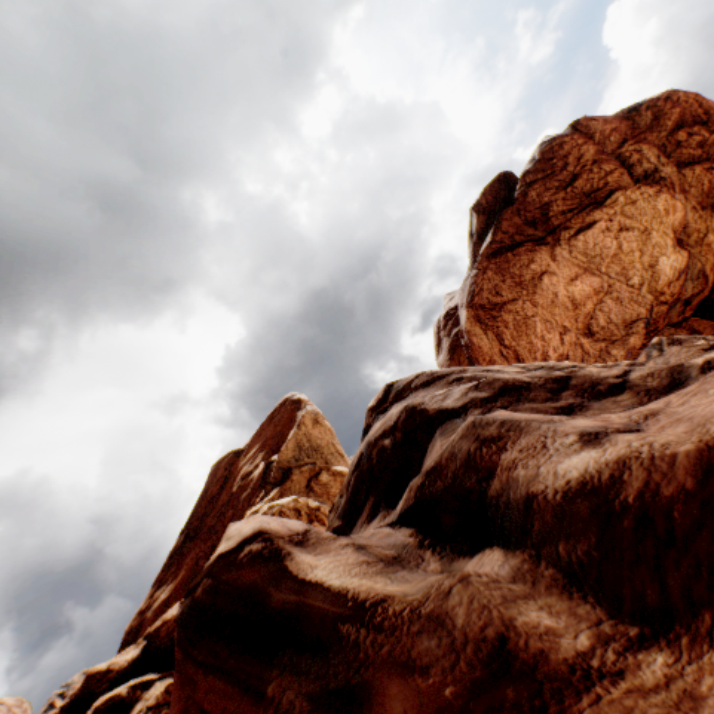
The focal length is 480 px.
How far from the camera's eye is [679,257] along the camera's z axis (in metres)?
24.4

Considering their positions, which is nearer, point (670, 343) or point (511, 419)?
point (511, 419)

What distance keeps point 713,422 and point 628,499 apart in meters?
1.15

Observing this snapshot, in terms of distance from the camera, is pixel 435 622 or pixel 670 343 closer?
pixel 435 622

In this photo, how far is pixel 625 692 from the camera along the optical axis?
3.28 meters

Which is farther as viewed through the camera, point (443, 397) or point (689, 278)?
point (689, 278)

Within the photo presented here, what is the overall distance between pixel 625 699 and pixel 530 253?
28005 mm

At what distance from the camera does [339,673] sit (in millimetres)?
4581

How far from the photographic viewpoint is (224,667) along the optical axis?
5418mm

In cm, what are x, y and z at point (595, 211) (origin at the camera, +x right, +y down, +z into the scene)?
(1358, -831, 2605)

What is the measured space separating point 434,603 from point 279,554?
2.45m

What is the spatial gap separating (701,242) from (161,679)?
1269 inches

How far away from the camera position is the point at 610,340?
2675cm

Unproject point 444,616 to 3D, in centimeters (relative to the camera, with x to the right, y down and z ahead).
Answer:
(78, 227, 438)

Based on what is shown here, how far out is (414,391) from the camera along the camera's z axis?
11270mm

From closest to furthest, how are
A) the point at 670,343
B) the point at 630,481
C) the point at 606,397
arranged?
the point at 630,481, the point at 606,397, the point at 670,343

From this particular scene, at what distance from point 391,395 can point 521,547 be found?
672 centimetres

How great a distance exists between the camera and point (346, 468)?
74.3 feet

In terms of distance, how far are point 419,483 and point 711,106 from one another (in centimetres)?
3199

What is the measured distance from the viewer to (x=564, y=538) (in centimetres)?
456

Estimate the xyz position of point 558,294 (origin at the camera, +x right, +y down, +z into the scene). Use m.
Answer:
(11.71, -3.69, 27.02)

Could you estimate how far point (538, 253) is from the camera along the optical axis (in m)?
28.1

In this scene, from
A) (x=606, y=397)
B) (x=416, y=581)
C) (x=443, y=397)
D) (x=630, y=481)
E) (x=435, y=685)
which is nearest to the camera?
(x=435, y=685)
